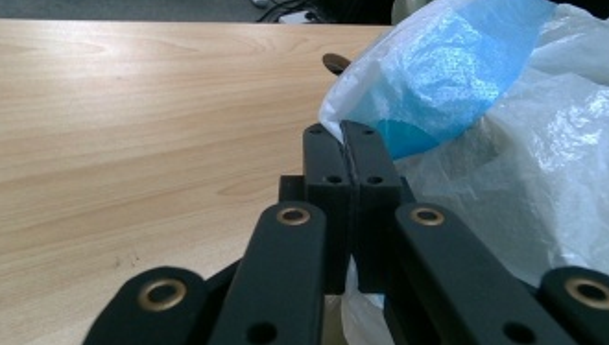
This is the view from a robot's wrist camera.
Q: Estimate how far the surface at [189, 96] lies from the wooden table at [91, 122] in the physical scene. Answer in metres. No need to be exact. Just the number.
A: 0.08
Q: Let me know the depth of the surface at [358, 8]. Answer in metres. No need to be exact. Just the number.
A: 1.62
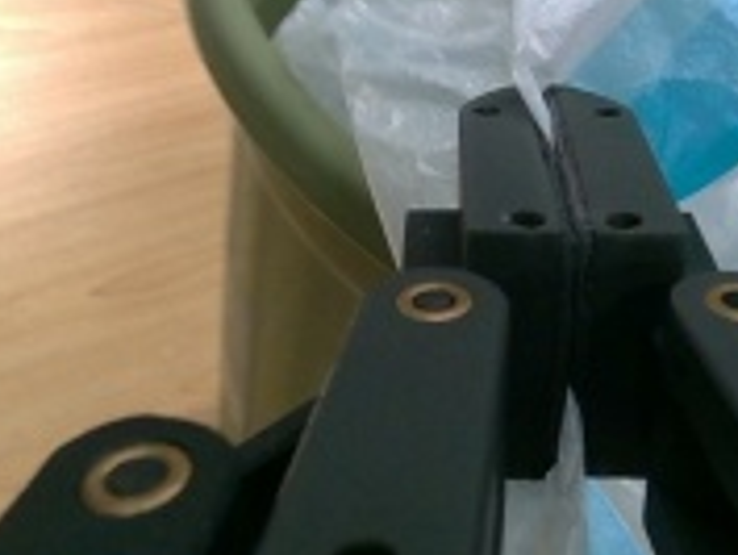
Q: Estimate how far the surface at [285, 227] lies from the surface at [52, 394] in the physical scene. Answer in metres. No need to be exact. Just the number.
A: 0.19
Q: Let me know the depth of the surface at [285, 227]. Answer in metres. No need to be exact. Just the number.
A: 0.17
